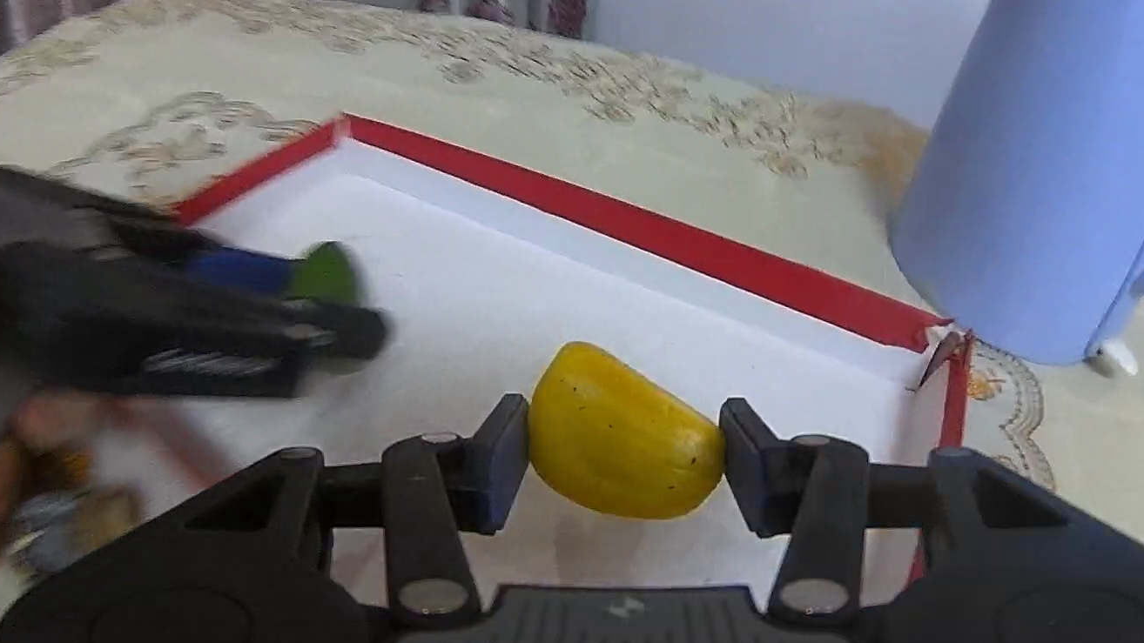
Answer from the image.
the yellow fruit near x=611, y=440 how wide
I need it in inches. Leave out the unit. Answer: 1.2
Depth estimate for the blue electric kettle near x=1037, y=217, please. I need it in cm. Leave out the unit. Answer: 25.8
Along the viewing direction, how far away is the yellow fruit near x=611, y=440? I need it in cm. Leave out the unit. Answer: 12.3
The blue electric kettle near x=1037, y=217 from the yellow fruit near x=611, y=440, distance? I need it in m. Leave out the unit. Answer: 0.242
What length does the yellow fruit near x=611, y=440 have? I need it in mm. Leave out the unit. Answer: 42
